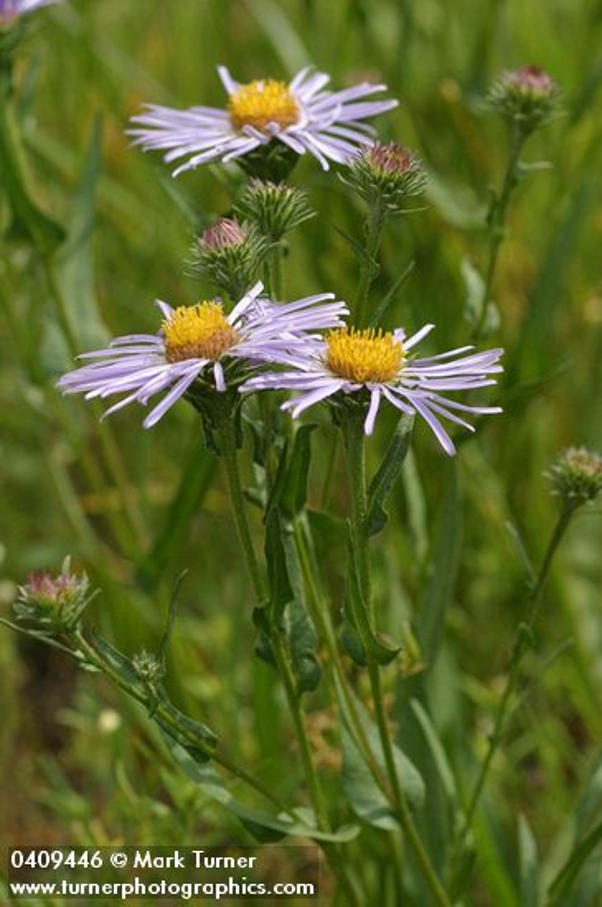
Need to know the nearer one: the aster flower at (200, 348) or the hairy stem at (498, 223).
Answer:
The aster flower
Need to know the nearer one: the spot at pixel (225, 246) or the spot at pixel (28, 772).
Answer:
The spot at pixel (225, 246)
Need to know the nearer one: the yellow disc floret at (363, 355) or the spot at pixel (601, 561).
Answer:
The yellow disc floret at (363, 355)
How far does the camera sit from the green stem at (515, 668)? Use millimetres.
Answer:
340 mm
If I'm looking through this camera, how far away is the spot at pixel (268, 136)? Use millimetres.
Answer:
352 mm
